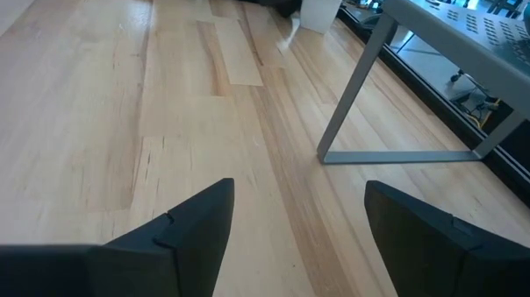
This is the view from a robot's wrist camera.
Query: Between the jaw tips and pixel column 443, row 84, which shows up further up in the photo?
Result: pixel column 443, row 84
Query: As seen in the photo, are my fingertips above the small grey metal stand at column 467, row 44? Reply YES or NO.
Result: NO
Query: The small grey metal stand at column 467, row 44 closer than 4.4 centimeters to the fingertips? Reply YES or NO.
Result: NO
